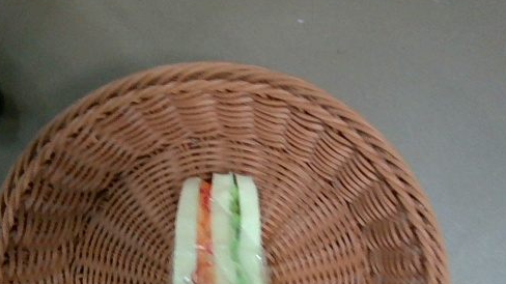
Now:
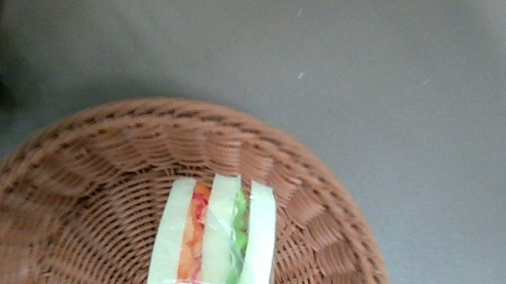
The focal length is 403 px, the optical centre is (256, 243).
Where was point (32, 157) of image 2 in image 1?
[43, 153]
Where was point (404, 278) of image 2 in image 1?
[448, 214]
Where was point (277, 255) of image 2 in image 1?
[310, 213]
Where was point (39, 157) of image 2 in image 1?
[50, 151]
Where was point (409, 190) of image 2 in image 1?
[437, 119]
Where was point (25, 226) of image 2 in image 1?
[50, 229]
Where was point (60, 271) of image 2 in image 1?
[93, 269]
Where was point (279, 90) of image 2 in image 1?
[281, 41]
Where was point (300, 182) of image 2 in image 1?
[321, 128]
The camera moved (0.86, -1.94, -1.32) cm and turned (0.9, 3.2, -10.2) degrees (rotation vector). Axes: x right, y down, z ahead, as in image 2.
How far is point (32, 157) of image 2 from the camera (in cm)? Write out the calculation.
Same point in image 1: (43, 153)
Lens distortion: small
Corrected for the turn = (43, 153) rotated by (-0.9, -3.2, 10.2) degrees = (34, 118)
Shift in y = 118 - 157 = -39 px
Pixels from centre = 118 - 243 = -125 px
Depth = (focal length * move down - pixels from centre * move ahead) / shift = (403 * (-1.94) - (-125) * (-1.32)) / (-39) = (-781.82 - 165) / (-39) = -946.82 / (-39) = 24.3 cm
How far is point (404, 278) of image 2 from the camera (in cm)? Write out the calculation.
Same point in image 1: (448, 214)
Lens distortion: small
Corrected for the turn = (448, 214) rotated by (-0.9, -3.2, 10.2) degrees = (423, 253)
Shift in y = 253 - 278 = -25 px
Pixels from centre = 253 - 243 = 10 px
Depth = (focal length * move down - pixels from centre * move ahead) / shift = (403 * (-1.94) - 10 * (-1.32)) / (-25) = (-781.82 - (-13.2)) / (-25) = -768.62 / (-25) = 30.7 cm
